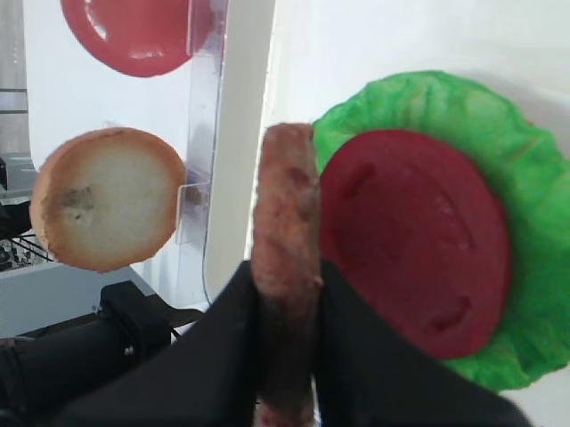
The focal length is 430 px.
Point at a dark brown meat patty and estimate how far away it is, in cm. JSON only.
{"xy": [285, 223], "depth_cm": 9.9}
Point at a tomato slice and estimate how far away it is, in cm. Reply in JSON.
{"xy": [410, 241], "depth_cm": 15.2}
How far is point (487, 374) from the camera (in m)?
0.144
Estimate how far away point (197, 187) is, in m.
0.302
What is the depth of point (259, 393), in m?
0.108
